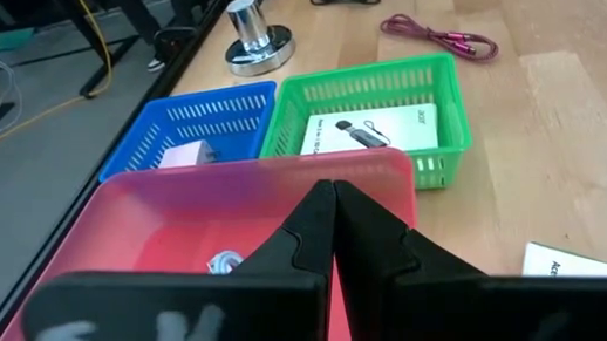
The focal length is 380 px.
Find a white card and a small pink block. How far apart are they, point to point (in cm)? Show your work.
White card: at (372, 130), depth ≈ 33.4 cm
Small pink block: at (184, 155), depth ≈ 37.0 cm
Difference across the image ≈ 17.7 cm
Depth difference = 37.0 − 33.4 = 3.6 cm
Straight-line distance = √(difference across the image² + depth difference²) = √(17.7² + 3.6²) = 18.1 cm
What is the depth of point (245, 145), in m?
0.393
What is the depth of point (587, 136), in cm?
28.5
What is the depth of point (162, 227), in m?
0.348
